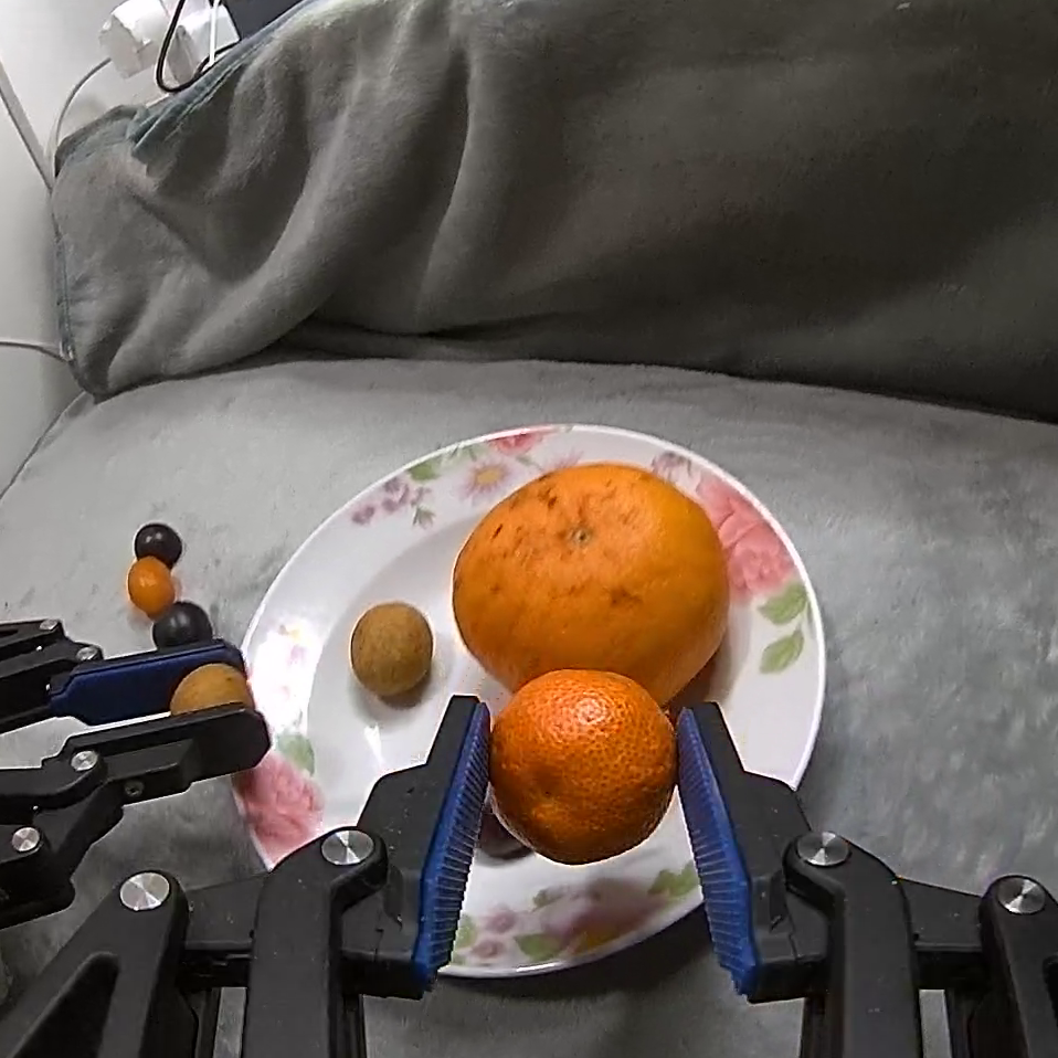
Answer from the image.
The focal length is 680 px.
1. Am I right that the brown longan is wider than 2 in?
a: No
b: Yes
a
2. The small mandarin vs the brown longan, which is nearer the lens?
a: the small mandarin
b: the brown longan
a
3. depth from camera for the floral white plate
a: 8.1 in
b: 4.0 in
a
